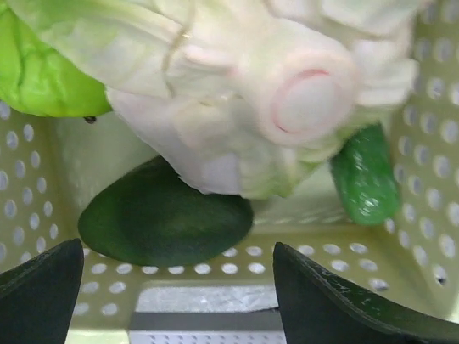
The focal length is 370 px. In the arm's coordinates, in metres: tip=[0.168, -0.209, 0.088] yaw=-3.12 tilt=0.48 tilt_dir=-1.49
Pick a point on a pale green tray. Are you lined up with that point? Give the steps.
Pale green tray: at (22, 167)
Where the gripper would land: (182, 216)
Gap right in the image: about -0.082 m
Gap up in the image: about 0.019 m
Image right, in the arm's axes = (cos(yaw), sin(yaw)) = (cos(-3.12), sin(-3.12)) = (-1.000, -0.022)
Image up, in the arm's axes = (-sin(yaw), cos(yaw)) = (0.022, -1.000)
Move = gap right * image right + gap up * image up = -0.082 * (-1.000, -0.022) + 0.019 * (0.022, -1.000) = (0.082, -0.017) m
New position = tip + move = (0.168, -0.209) + (0.082, -0.017) = (0.250, -0.226) m
Length of the move = sqrt(0.082^2 + (-0.017)^2) = 0.084 m
Lined up (within 0.02 m)? 0.084 >= 0.02, so no
